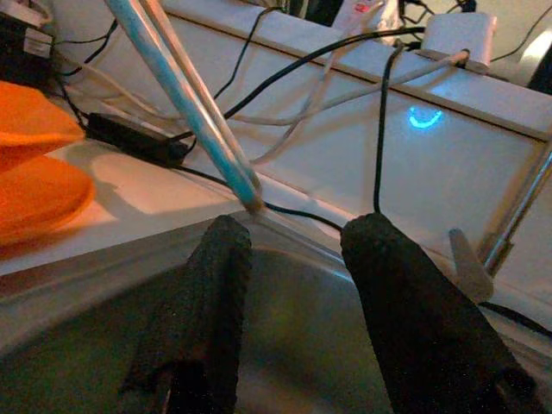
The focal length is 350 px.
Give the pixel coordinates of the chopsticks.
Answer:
[194,103]

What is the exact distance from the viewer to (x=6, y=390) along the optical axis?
0.141 meters

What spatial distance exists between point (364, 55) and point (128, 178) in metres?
0.299

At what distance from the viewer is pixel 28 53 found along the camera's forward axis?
512mm

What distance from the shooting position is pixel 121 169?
0.394 meters

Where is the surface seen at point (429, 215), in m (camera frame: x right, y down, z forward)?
(0.179, 0.013, 0.404)

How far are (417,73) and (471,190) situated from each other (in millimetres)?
143

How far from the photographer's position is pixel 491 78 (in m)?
0.354

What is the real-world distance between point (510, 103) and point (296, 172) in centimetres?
24.7

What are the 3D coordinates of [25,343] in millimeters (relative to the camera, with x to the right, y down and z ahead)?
(-108, 60, 148)

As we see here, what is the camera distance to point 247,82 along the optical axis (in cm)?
45.5

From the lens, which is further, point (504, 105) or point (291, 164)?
point (291, 164)

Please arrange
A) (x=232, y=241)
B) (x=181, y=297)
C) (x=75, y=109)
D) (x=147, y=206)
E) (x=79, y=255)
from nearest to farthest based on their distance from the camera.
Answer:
1. (x=181, y=297)
2. (x=232, y=241)
3. (x=79, y=255)
4. (x=147, y=206)
5. (x=75, y=109)

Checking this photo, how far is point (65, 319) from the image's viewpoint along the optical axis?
0.168m

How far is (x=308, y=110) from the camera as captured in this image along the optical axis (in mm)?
413

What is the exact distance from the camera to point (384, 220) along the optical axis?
0.100m

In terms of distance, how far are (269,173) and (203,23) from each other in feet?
0.731

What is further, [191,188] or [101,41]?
[101,41]
